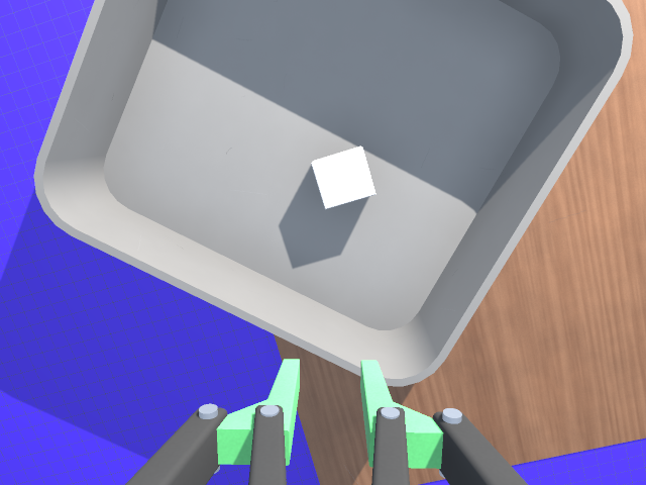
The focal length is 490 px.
From where the picture was taken, the bin seen at (293, 86) is about 13.6 in away.
The depth of the block seen at (343, 177) is 12.9 in.
distance from the block seen at (343, 177) to the bin seen at (293, 86) is roughly 3.0 in
Out of the point at (91, 384) and the point at (104, 109), the one further from the camera is the point at (91, 384).
The range from the camera to the point at (490, 85) is 13.4 in.
The estimated depth of the point at (10, 254) from the camera is 15.1 in.
